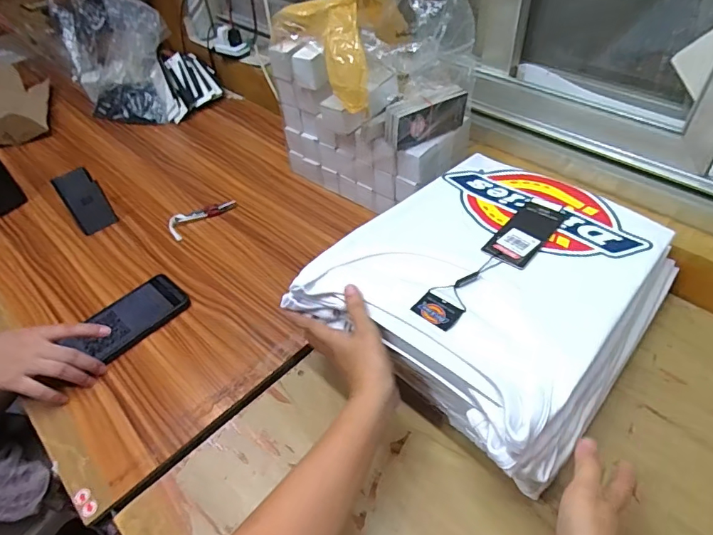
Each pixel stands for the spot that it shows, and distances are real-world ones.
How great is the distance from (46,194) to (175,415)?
0.58 metres

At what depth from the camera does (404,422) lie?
0.48 metres

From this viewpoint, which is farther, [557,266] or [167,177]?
[167,177]

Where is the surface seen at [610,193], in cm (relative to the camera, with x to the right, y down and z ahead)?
(34.5, -10.0, 63.3)

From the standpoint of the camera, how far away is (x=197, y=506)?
43.4cm

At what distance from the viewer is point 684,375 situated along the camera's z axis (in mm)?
506

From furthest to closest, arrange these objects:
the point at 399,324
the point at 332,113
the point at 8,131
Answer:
1. the point at 8,131
2. the point at 332,113
3. the point at 399,324

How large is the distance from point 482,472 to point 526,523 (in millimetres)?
56

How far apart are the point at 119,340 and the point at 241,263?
0.19m

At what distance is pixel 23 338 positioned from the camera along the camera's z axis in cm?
53.1

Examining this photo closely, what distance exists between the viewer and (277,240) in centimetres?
72.6

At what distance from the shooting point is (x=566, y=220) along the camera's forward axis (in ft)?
1.73

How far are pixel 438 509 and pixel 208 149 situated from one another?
2.462ft

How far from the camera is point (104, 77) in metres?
1.03

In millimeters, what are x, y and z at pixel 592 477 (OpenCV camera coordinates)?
(164, 145, 323)

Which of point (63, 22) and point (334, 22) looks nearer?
point (334, 22)

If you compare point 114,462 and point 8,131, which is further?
point 8,131

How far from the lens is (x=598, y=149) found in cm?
62.4

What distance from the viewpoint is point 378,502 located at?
43.6 cm

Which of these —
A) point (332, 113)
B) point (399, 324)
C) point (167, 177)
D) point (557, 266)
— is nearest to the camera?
point (399, 324)

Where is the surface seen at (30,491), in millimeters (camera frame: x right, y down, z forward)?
(-573, 394, 819)

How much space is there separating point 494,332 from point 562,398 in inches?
3.12

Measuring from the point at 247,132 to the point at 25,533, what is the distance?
0.87 meters
